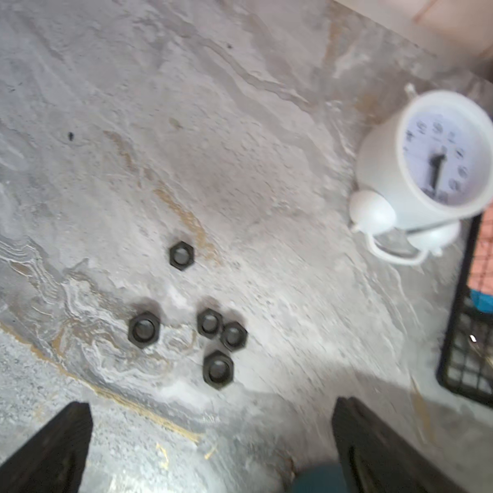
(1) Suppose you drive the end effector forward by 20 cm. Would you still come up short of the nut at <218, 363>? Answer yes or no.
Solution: No
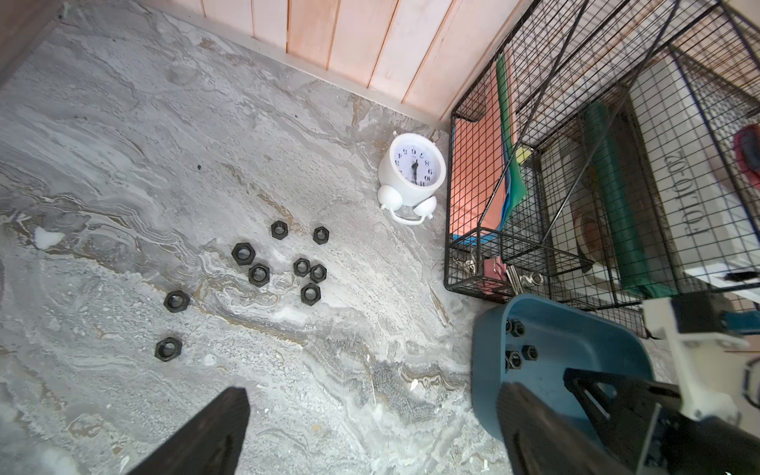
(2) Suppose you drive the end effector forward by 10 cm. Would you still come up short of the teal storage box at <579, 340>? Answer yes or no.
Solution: Yes
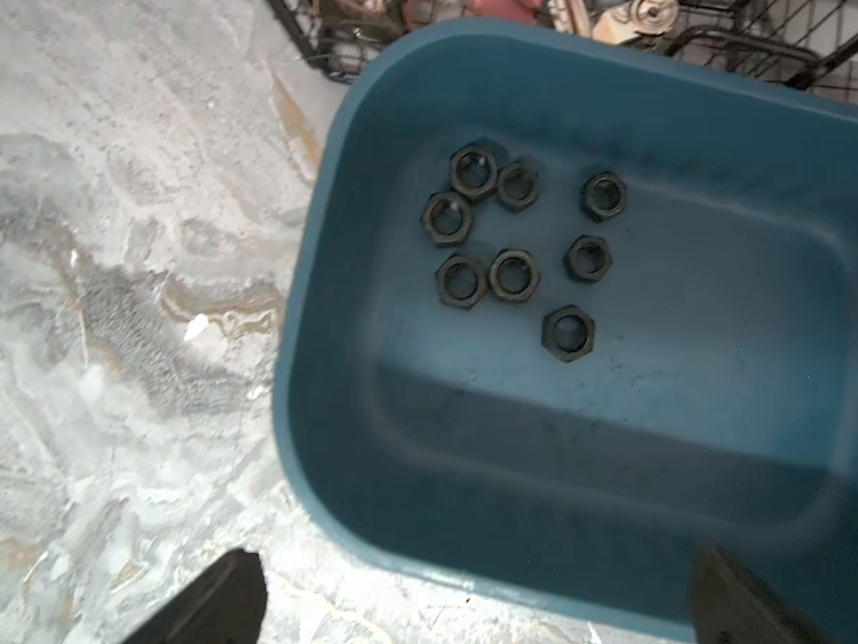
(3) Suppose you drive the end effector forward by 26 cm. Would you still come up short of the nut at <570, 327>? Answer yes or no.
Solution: No
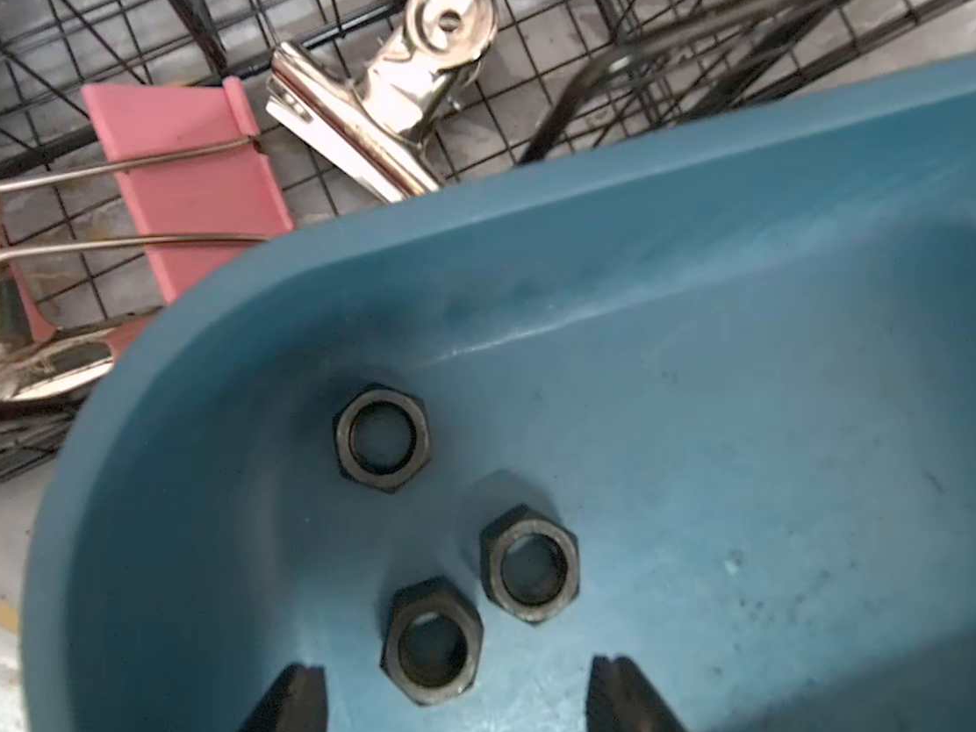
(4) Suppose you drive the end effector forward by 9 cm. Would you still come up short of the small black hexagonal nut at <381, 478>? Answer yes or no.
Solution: No
